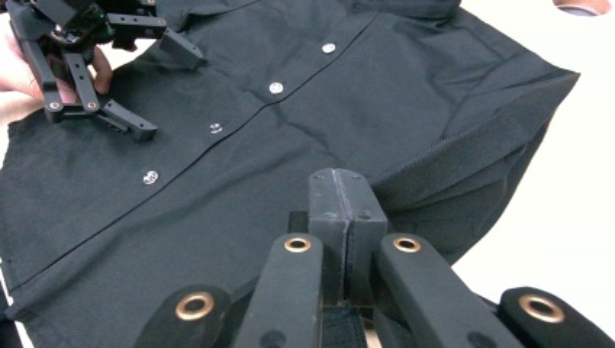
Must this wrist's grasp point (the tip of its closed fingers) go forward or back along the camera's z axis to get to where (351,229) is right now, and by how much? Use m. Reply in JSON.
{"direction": "back", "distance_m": 0.031}

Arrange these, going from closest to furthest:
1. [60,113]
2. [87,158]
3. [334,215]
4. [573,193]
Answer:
[334,215]
[573,193]
[60,113]
[87,158]

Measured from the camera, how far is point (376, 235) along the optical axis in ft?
0.265

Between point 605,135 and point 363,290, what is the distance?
0.240m

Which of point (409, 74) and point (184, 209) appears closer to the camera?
point (184, 209)

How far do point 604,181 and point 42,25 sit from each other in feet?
1.302

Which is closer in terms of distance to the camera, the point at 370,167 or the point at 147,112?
the point at 370,167

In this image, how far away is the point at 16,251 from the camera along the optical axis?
0.223m

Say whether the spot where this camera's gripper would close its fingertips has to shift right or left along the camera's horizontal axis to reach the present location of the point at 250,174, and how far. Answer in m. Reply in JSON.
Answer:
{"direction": "left", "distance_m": 0.051}

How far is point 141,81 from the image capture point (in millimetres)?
318

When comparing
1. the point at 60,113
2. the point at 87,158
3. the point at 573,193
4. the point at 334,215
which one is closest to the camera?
the point at 334,215

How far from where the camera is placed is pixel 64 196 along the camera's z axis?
248 millimetres

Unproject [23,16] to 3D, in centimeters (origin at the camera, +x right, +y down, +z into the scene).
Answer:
(-19.8, -11.0, 22.0)

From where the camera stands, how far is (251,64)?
1.012 ft

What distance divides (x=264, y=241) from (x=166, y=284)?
6.7 cm

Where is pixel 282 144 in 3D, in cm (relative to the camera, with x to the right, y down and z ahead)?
(-1.9, -2.3, 24.7)

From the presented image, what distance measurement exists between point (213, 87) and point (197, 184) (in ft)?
0.355

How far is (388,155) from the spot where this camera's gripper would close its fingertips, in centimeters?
12.8

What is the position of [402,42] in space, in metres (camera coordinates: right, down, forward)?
(0.090, -0.123, 0.295)

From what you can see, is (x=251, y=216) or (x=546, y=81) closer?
(x=251, y=216)

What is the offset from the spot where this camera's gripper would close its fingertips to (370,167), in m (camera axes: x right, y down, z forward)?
(0.037, -0.011, 0.113)

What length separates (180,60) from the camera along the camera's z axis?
1.035 ft

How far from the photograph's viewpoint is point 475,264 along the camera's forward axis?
0.180 meters

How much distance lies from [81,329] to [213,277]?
8.1cm

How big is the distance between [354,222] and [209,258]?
15.1 centimetres

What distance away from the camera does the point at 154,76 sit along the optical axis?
0.320 m

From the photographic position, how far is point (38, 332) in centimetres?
18.8
